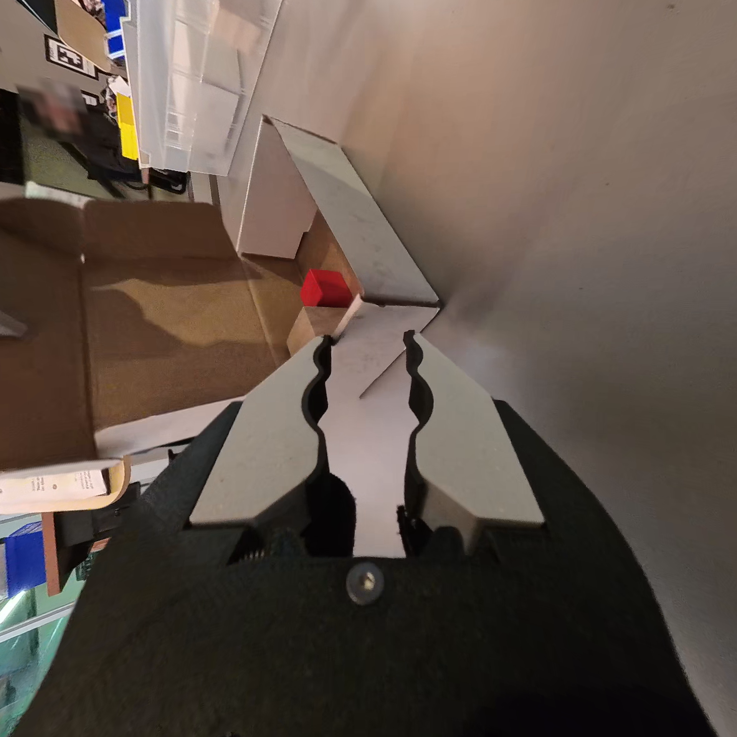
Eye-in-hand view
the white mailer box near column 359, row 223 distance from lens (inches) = 6
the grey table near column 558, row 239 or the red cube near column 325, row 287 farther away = red cube
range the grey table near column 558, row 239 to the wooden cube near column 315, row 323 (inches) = 5
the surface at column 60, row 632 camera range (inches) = 139
